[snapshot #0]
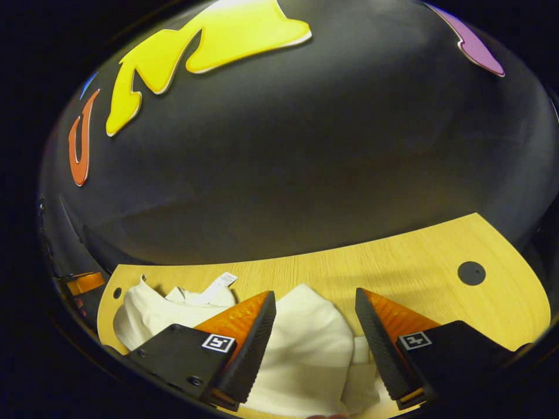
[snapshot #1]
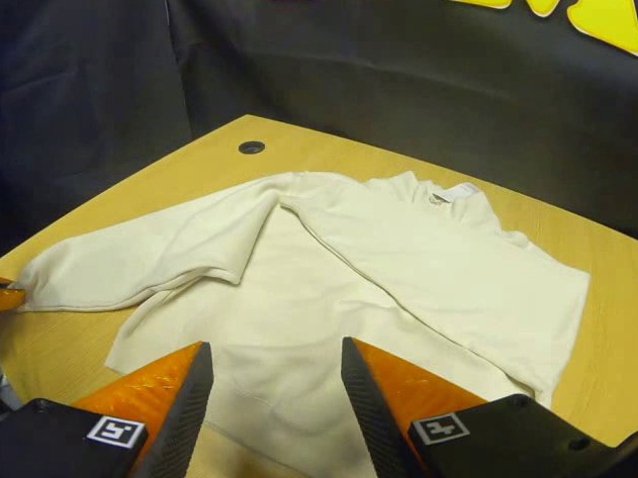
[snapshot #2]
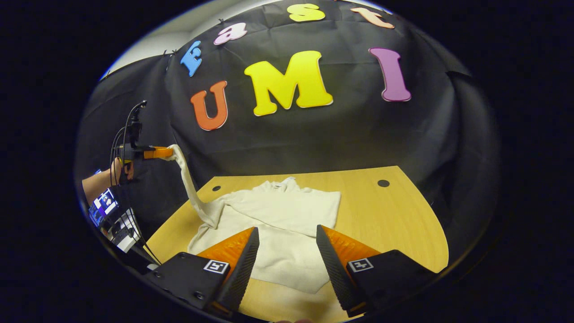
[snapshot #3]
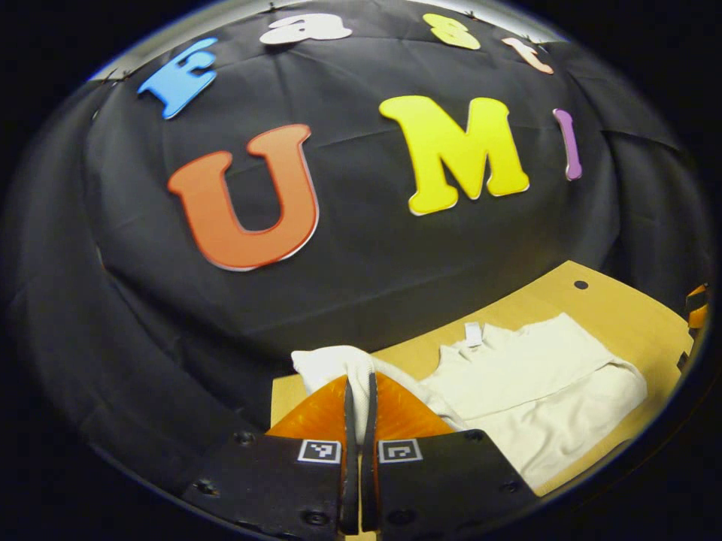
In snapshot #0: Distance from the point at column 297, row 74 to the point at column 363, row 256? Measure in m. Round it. 0.31 m
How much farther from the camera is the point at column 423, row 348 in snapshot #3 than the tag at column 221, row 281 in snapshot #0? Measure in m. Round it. 0.23 m
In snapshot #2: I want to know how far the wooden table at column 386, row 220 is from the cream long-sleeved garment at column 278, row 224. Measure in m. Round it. 0.34 m
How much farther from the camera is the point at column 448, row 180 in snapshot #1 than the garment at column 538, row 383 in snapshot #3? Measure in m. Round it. 0.25 m
